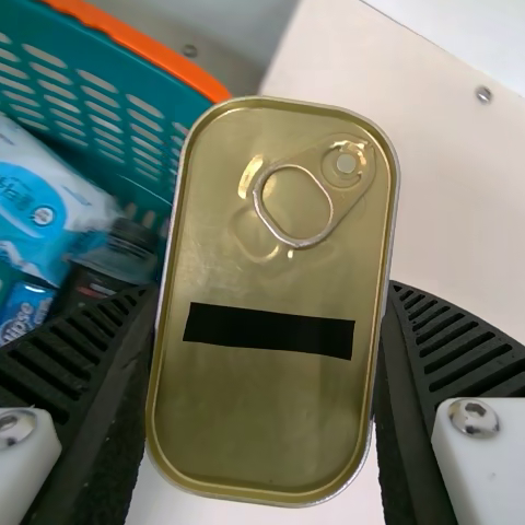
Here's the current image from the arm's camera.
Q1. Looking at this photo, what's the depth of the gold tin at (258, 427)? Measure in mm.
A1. 109

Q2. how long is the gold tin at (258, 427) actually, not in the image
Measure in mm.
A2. 106

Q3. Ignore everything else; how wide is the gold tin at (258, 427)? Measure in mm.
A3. 58

